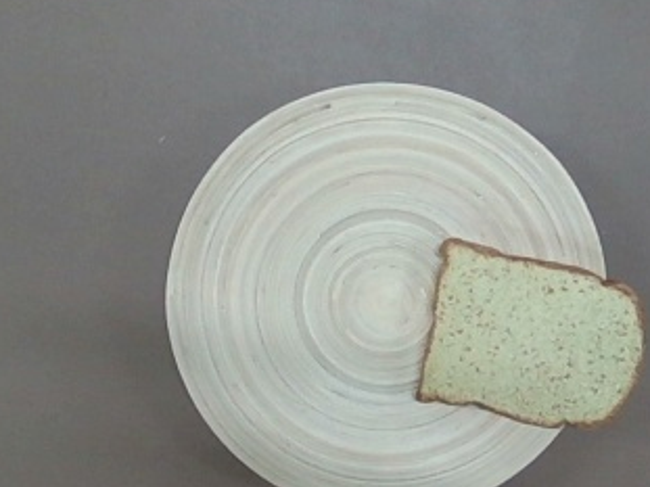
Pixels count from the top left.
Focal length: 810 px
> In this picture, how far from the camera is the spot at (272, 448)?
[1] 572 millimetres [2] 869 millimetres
[1] 572 millimetres
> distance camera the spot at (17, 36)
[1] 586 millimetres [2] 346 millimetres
[1] 586 millimetres
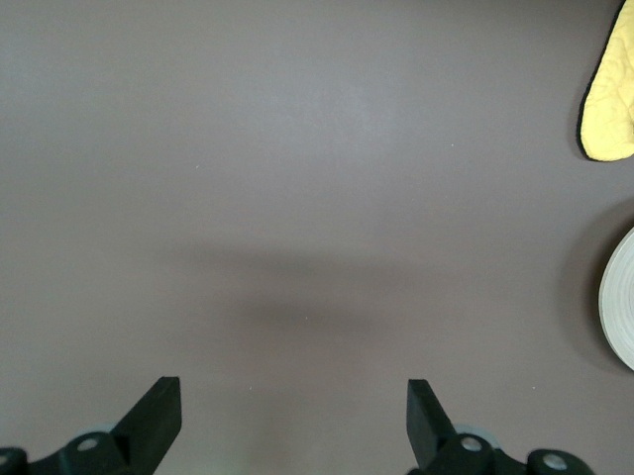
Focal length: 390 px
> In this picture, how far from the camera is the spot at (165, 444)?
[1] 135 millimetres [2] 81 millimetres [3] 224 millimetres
[1] 135 millimetres
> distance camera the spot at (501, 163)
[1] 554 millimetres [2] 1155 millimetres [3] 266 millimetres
[1] 554 millimetres
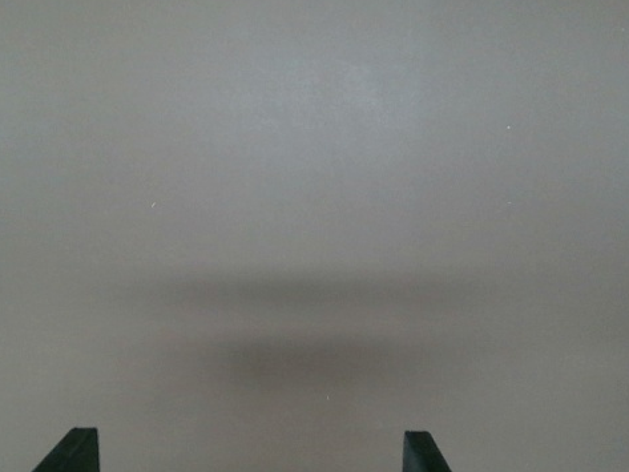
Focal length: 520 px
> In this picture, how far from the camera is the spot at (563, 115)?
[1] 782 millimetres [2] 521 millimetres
[2] 521 millimetres
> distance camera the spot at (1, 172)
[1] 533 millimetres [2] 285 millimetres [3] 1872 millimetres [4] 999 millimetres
[1] 533 millimetres
